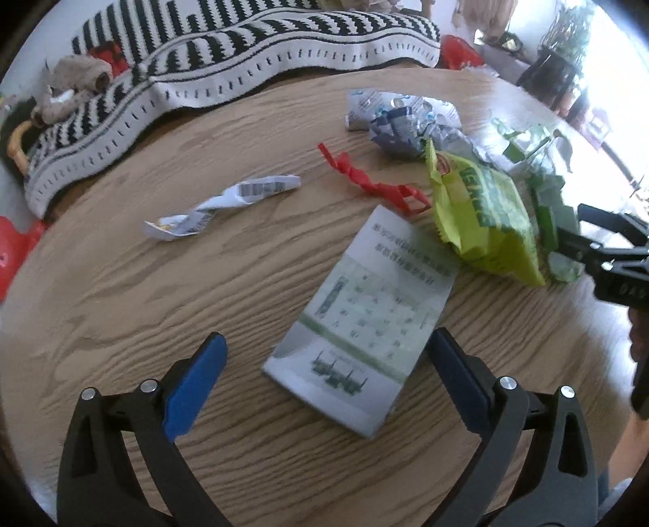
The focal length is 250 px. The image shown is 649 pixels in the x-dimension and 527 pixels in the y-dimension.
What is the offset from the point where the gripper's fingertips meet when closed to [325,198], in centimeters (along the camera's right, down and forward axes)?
(0.0, -7.8, 3.1)

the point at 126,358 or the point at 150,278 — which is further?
the point at 150,278

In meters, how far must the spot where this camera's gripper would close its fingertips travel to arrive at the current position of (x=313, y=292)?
0.02

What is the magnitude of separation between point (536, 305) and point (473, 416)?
0.350ft

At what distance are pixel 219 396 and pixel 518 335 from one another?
170 millimetres

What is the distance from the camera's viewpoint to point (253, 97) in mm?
246

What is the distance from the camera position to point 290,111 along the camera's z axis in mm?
220

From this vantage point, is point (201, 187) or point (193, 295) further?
point (201, 187)

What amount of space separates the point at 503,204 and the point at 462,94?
28.6cm

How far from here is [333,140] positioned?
0.628ft

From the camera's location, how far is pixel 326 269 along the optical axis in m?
0.14

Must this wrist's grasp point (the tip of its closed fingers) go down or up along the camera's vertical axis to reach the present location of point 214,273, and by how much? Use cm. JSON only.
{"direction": "up", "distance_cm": 2.9}

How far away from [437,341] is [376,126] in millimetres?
148

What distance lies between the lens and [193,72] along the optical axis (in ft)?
1.47

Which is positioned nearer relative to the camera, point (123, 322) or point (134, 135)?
point (123, 322)

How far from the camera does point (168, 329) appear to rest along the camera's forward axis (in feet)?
0.40

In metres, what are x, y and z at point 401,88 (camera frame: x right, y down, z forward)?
(0.096, -0.221, 0.248)

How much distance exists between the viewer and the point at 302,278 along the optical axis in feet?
0.44

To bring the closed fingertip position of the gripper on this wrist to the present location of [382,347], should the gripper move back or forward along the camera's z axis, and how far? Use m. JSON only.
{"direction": "back", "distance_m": 0.028}

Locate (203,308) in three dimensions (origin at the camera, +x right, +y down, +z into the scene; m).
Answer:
(-0.070, 0.025, 0.128)

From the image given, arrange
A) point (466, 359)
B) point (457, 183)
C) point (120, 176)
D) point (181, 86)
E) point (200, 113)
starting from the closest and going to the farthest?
point (466, 359)
point (457, 183)
point (120, 176)
point (181, 86)
point (200, 113)

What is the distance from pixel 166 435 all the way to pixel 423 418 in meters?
0.11

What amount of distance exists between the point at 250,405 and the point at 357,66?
910mm

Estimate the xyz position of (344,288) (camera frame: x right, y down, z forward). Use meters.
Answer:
(0.009, 0.011, 0.114)

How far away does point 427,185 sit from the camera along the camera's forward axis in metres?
0.17

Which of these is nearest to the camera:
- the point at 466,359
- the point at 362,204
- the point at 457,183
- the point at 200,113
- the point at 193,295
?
the point at 466,359

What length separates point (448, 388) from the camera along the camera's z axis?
88mm
